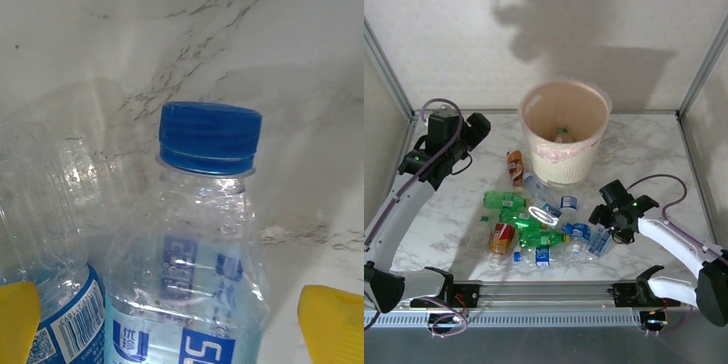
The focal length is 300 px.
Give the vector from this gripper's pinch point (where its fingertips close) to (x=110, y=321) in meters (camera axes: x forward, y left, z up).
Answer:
(0.009, 0.021, -0.012)

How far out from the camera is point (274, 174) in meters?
0.13

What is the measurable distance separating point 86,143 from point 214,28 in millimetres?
74

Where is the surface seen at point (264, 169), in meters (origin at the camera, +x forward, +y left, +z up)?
(0.127, -0.035, 0.005)

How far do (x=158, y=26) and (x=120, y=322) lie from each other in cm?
11.1

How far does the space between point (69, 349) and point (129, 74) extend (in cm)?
11.7

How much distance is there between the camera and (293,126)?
12.0 cm

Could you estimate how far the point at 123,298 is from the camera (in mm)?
98

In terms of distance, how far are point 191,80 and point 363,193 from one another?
0.08 m

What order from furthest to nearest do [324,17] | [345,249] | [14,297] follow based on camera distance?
[345,249] > [324,17] > [14,297]

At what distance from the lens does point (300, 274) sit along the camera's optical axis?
0.14 meters

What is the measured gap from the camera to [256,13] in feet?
0.37

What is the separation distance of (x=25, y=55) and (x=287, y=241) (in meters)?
0.14

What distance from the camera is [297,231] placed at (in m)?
0.13

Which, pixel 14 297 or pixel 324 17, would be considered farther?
pixel 324 17

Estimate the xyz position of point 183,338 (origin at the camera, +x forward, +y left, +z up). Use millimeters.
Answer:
(93, -1, -49)

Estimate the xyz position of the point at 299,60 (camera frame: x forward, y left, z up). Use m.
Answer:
(0.113, -0.044, 0.046)

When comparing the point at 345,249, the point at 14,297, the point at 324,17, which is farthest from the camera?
the point at 345,249

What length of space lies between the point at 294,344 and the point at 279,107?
0.12 m

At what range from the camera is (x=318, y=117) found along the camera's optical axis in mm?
118

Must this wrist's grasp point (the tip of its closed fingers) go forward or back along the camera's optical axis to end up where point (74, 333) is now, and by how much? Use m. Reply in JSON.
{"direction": "forward", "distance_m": 0.029}

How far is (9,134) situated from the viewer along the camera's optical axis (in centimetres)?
14.4

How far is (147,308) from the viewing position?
95mm

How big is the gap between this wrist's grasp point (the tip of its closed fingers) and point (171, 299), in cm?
0.4

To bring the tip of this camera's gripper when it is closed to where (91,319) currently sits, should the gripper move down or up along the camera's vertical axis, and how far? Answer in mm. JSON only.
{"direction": "down", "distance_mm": 25}

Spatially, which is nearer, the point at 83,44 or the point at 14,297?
the point at 14,297
